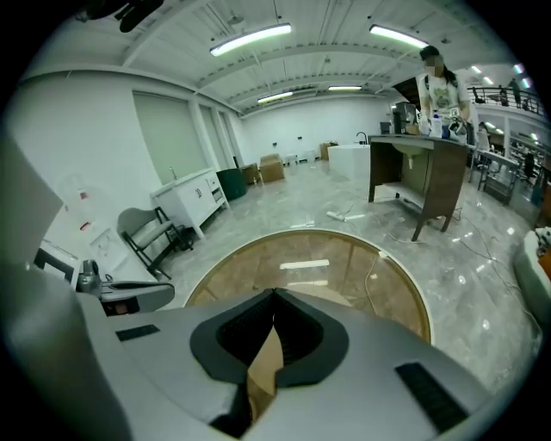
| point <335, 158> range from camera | 103.6 inches |
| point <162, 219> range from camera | 52.2 inches |
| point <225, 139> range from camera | 129.5 inches |
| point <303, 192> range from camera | 81.8 inches |
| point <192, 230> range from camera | 65.5 inches |
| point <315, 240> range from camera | 17.4 inches |
